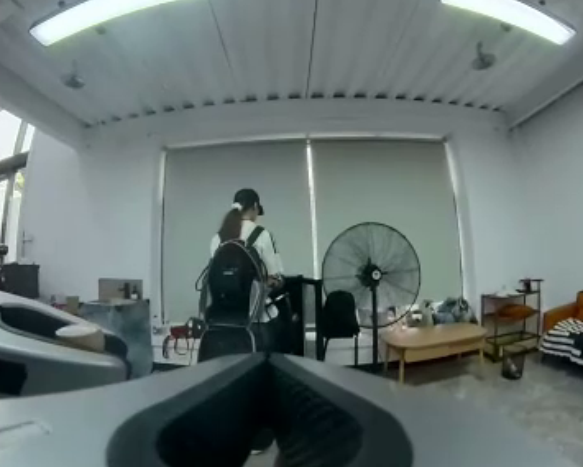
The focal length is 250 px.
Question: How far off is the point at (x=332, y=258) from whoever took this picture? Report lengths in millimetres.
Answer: about 1782 millimetres

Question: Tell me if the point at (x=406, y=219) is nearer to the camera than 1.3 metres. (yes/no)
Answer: no

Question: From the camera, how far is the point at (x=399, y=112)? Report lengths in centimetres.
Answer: about 258.9 centimetres

